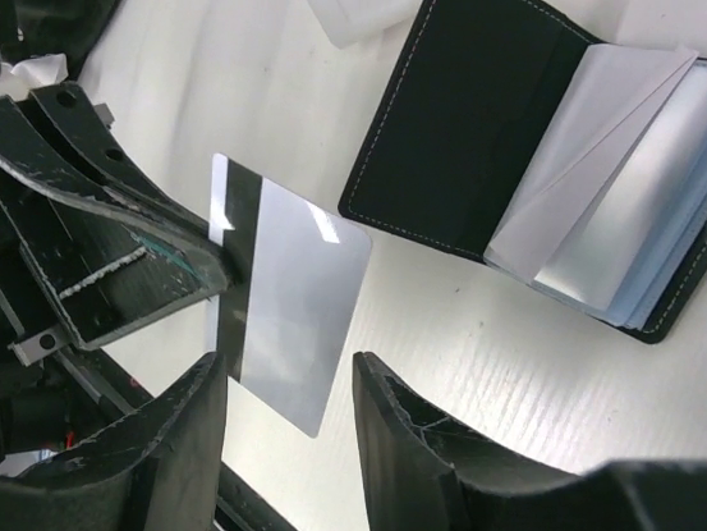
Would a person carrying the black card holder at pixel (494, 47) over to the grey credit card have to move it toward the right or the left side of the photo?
Left.
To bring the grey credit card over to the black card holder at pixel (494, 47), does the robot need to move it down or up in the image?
Up.
